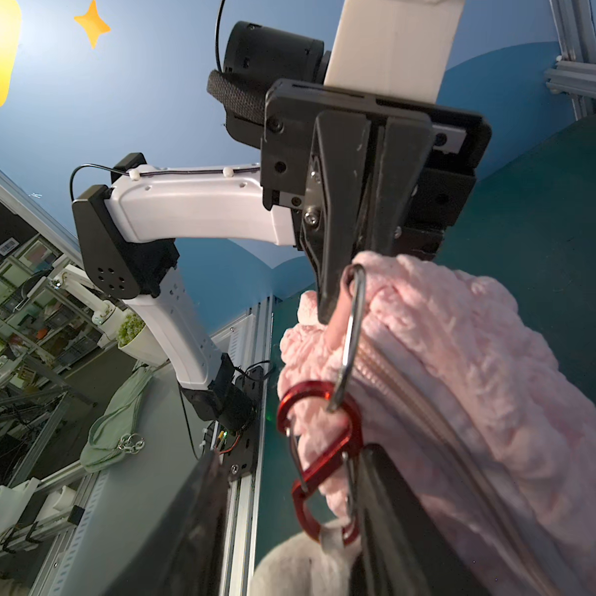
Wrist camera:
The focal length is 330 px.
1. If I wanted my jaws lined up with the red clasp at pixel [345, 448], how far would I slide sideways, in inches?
0.7in to the right
